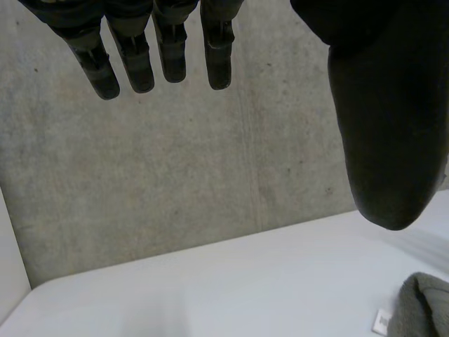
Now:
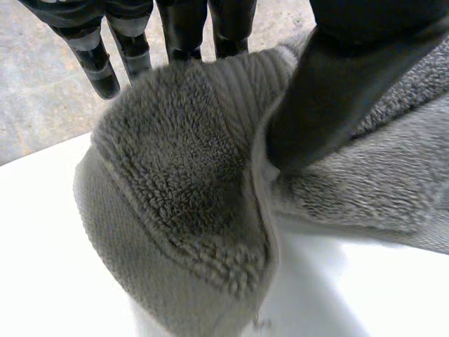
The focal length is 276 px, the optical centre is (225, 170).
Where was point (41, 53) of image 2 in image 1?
[110, 193]
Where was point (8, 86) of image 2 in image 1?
[74, 216]
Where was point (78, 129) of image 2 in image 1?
[120, 258]
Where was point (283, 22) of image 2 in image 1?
[316, 189]
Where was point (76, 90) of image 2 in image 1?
[128, 225]
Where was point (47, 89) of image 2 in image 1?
[104, 221]
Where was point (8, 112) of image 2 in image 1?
[66, 236]
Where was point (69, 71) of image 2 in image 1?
[127, 209]
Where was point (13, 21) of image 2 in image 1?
[97, 169]
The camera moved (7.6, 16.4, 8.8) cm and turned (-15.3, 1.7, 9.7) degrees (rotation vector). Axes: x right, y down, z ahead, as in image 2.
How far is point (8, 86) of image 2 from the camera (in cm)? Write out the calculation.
Match in image 1: (74, 216)
Lens distortion: small
Without the rotation = (74, 216) rotated by (15.3, -1.7, -9.7) degrees = (70, 168)
Disparity in y = 168 − 86 = 82 px
Pixels from centre = 168 − 170 = -2 px
Depth = (focal length × move down − pixels from centre × move ahead) ÷ disparity = (276 × 16.4 − (-2) × 8.8) ÷ 82 = (4526.4 − (-17.6)) ÷ 82 = 4544 ÷ 82 = 55.4 cm
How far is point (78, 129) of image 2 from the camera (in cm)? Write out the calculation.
Match in image 1: (120, 258)
Lens distortion: small
Without the rotation = (120, 258) rotated by (15.3, -1.7, -9.7) degrees = (126, 198)
Disparity in y = 198 − 129 = 69 px
Pixels from centre = 198 − 170 = 28 px
Depth = (focal length × move down − pixels from centre × move ahead) ÷ disparity = (276 × 16.4 − 28 × 8.8) ÷ 69 = (4526.4 − 246.4) ÷ 69 = 4280 ÷ 69 = 62.0 cm
